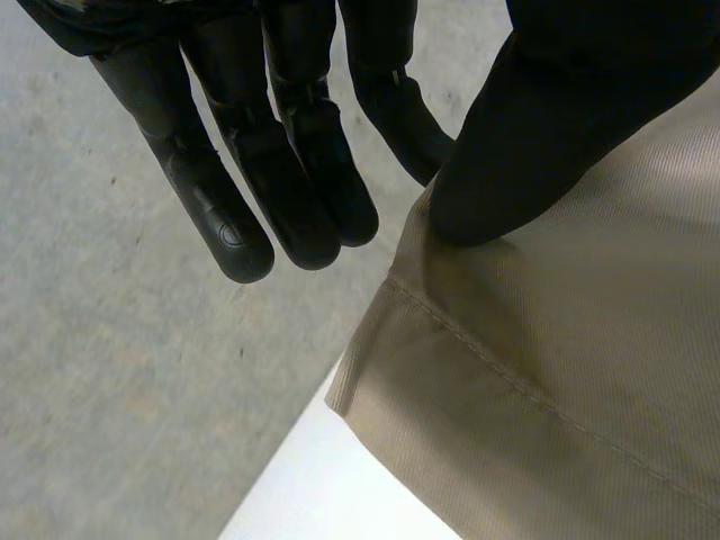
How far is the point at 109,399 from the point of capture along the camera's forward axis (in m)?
0.499

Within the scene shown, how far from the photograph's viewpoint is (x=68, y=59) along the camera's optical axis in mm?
470

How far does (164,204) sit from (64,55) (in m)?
0.183

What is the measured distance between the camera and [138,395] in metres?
0.507

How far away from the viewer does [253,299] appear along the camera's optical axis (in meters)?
0.542

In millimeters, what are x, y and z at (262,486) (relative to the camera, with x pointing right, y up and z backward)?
(-91, -197, -406)

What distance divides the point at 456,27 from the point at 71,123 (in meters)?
0.500

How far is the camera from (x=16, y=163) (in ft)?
1.510

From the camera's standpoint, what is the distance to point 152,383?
1.677 ft

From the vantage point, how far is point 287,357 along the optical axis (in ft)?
1.822

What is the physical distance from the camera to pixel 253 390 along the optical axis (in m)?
0.545

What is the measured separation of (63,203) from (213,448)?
1.073 feet

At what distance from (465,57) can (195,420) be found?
598mm

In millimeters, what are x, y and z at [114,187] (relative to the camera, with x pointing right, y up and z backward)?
(-275, 96, -489)

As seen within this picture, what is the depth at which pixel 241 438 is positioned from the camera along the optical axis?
0.520 meters

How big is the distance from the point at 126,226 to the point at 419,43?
0.441 metres

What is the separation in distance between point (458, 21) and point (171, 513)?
2.393ft

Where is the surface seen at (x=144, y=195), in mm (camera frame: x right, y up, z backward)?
(-246, 89, -499)
